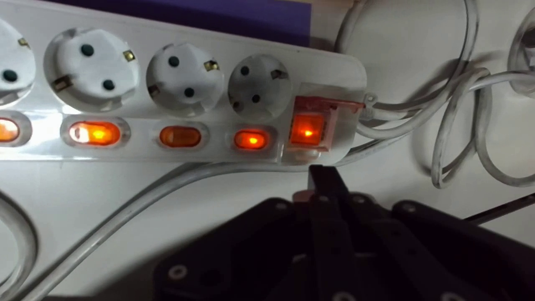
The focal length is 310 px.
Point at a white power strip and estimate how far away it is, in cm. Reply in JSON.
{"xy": [140, 74], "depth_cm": 15.2}
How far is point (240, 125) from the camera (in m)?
0.183
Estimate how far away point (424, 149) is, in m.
0.308
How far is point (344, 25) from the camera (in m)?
0.227
